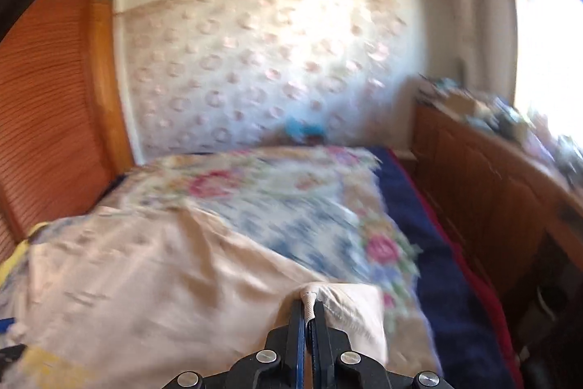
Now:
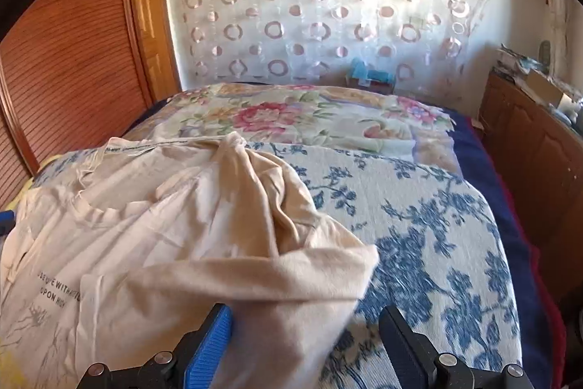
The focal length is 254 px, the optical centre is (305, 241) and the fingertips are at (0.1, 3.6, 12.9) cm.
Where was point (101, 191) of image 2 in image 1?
[103, 242]
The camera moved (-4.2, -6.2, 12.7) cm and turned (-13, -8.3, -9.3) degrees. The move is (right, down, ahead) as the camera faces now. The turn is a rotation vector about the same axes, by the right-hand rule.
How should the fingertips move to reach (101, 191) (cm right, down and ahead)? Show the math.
Match in image 1: (103, 242)
Lens distortion: too large to triangulate
Depth by eye ≈ 19.2 cm
Right of the camera ≈ -20.8 cm
Down from the camera ≈ -5.1 cm
From the fingertips = (right, down, depth) - fingertips = (-20.8, -5.1, 19.2) - (0.1, 3.6, 12.9) = (-20.9, -8.7, 6.3) cm
Between the fingers? no
